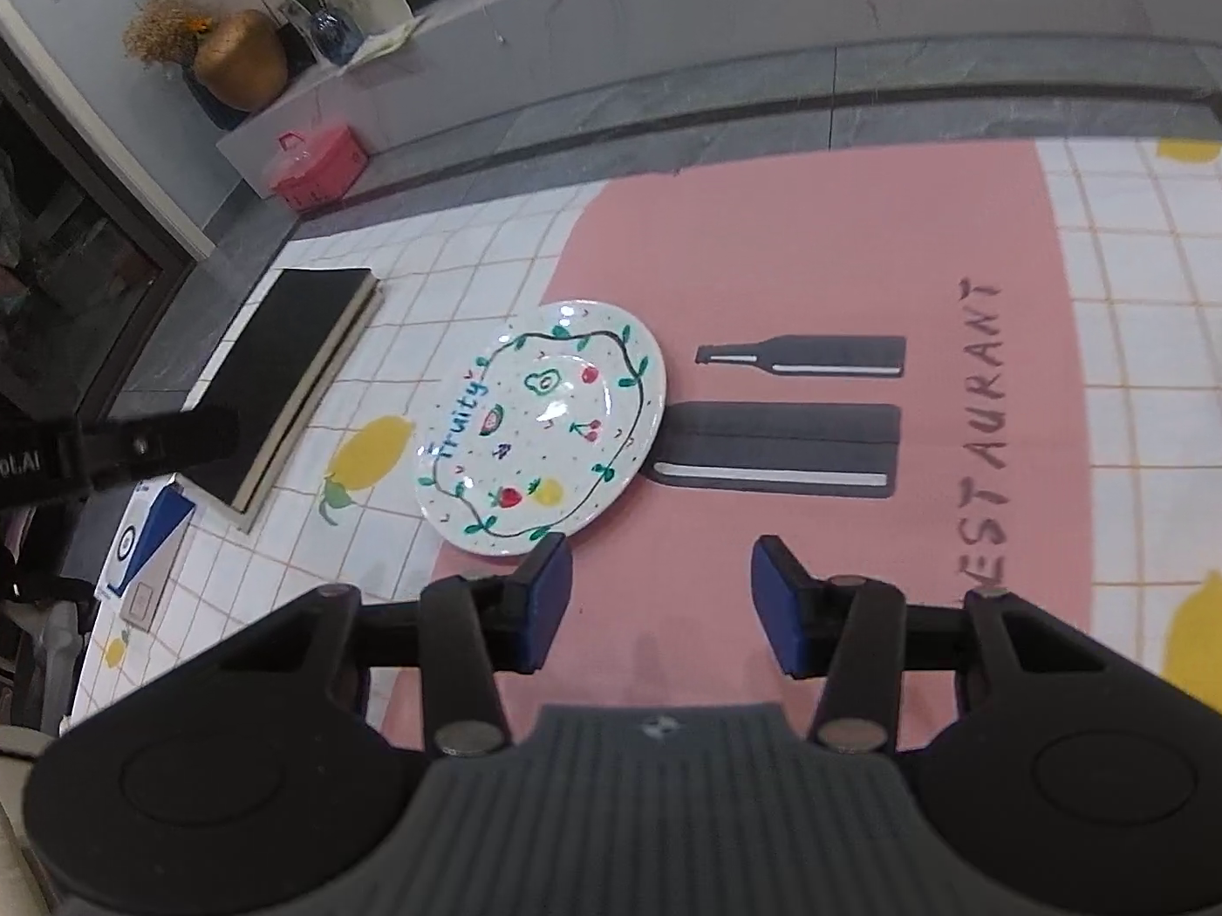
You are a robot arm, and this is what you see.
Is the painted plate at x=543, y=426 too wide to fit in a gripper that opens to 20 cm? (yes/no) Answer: No
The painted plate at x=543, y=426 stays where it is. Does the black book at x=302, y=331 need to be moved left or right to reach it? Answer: right
